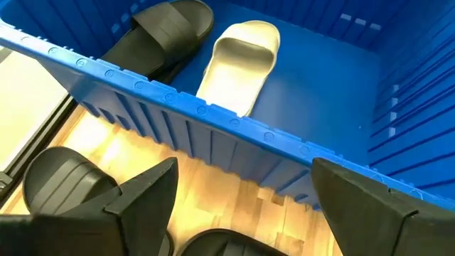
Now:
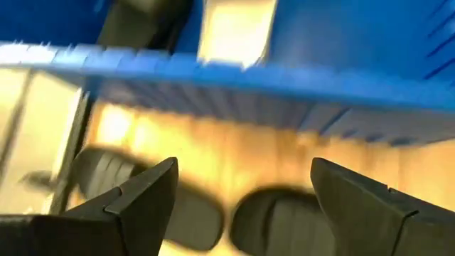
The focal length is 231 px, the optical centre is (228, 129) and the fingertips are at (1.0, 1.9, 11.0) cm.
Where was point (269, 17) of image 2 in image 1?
[259, 85]
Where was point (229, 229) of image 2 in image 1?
out of view
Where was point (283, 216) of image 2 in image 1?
[233, 253]
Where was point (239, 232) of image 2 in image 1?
out of view
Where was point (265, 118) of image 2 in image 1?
[234, 166]
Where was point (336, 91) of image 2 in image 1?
[306, 156]
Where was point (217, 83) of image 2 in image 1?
[210, 123]
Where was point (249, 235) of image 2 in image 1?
out of view
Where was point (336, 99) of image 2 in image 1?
[301, 161]
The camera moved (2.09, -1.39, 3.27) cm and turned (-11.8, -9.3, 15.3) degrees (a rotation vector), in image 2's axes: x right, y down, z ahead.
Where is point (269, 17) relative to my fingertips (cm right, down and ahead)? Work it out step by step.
Same point in image 1: (259, 85)
Lens distortion: small, but the shift is too small to rely on once the turn is undone
Estimated depth ≈ 29.3 cm
Right of the camera ≈ 5.2 cm
Down from the camera ≈ -14.4 cm
Offset = (right, down, depth) - fingertips = (5.2, -14.4, 29.3) - (1.0, 1.9, 11.0) = (4.2, -16.3, 18.3) cm
If I closed now, would that point be between the fingertips? no
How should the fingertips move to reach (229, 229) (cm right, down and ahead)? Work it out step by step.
Same point in image 1: out of view, so can't triangulate
Estimated depth ≈ 32.0 cm
Right of the camera = (x - centre x) · depth / focal length = (229 - 228) · 32.0 / 231 = 0.1 cm
Down from the camera = (y - centre y) · depth / focal length = (229 - 129) · 32.0 / 231 = 13.9 cm
Offset = (right, down, depth) - fingertips = (0.1, 13.9, 32.0) - (1.0, 1.9, 11.0) = (-0.9, 12.0, 21.0) cm
If I closed now, would that point be between the fingertips? no
